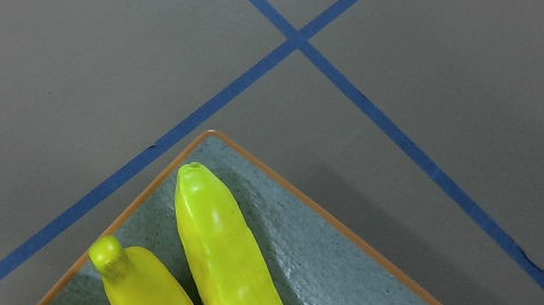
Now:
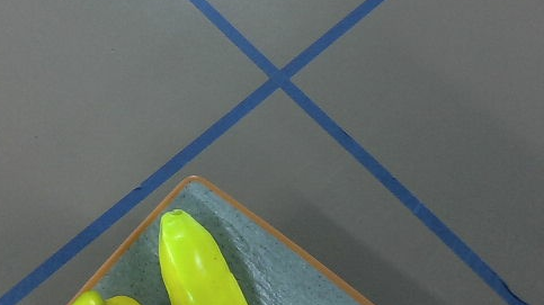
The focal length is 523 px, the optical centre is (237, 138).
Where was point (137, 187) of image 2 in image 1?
[152, 145]
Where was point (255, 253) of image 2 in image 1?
[271, 210]
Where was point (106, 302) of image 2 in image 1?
[123, 249]
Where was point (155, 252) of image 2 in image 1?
[171, 206]
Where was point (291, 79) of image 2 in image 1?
[309, 40]
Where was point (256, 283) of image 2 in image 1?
[272, 240]
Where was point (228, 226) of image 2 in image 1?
[245, 182]
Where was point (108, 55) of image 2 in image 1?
[123, 12]
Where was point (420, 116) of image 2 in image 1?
[441, 81]
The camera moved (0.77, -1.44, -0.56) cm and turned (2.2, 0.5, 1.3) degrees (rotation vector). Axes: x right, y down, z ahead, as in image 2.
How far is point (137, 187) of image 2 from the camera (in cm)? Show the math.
In image 1: (152, 145)
Lens distortion: small
Without the rotation = (152, 145) rotated by (-2.2, -0.5, -1.3) degrees = (148, 167)
Disparity in y = 167 - 187 = -20 px
Pixels from centre = 167 - 138 = 29 px
Depth = (focal length · move down - pixels from centre · move ahead) / disparity = (523 · (-1.44) - 29 · (-0.56)) / (-20) = (-753.12 - (-16.24)) / (-20) = -736.88 / (-20) = 36.8 cm
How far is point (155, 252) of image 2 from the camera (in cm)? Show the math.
In image 1: (171, 206)
Lens distortion: small
Without the rotation = (171, 206) rotated by (-2.2, -0.5, -1.3) degrees = (168, 228)
Disparity in y = 228 - 252 = -24 px
Pixels from centre = 228 - 138 = 90 px
Depth = (focal length · move down - pixels from centre · move ahead) / disparity = (523 · (-1.44) - 90 · (-0.56)) / (-24) = (-753.12 - (-50.4)) / (-24) = -702.72 / (-24) = 29.3 cm
